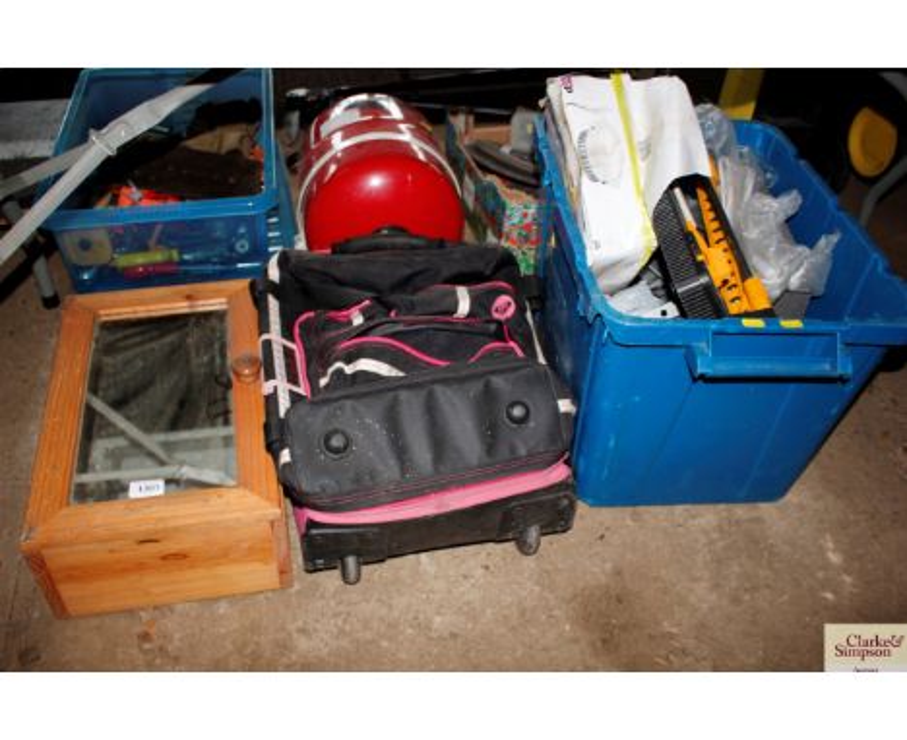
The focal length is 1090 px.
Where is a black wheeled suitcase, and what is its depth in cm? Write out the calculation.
Pixel: (409, 400)
Endpoints: (324, 256), (522, 551)
Size in pixels = sqrt((522 - 324)^2 + (551 - 256)^2) = 355 px
True size ≈ 46.8 cm
Distance from the camera = focal length * true size / size in pixels = 1090 * 46.8 / 355 = 143.7 cm
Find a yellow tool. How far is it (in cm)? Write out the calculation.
Pixel: (723, 258)
Endpoints: (679, 188), (752, 312)
Size in pixels = sqrt((752 - 679)^2 + (312 - 188)^2) = 144 px
True size ≈ 19.2 cm
Distance from the camera = focal length * true size / size in pixels = 1090 * 19.2 / 144 = 145.3 cm
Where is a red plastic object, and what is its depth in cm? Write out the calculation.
Pixel: (375, 175)
Endpoints: (303, 155), (458, 196)
Size in pixels = sqrt((458 - 303)^2 + (196 - 155)^2) = 160 px
True size ≈ 26.2 cm
Distance from the camera = focal length * true size / size in pixels = 1090 * 26.2 / 160 = 178.5 cm
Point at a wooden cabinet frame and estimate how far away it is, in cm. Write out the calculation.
Pixel: (169, 522)
Endpoints: (150, 603), (157, 289)
Size in pixels = sqrt((157 - 150)^2 + (603 - 289)^2) = 314 px
True size ≈ 42.0 cm
Distance from the camera = focal length * true size / size in pixels = 1090 * 42.0 / 314 = 145.8 cm
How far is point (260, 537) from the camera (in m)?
1.46
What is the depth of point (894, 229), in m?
2.18
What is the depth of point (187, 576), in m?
1.50
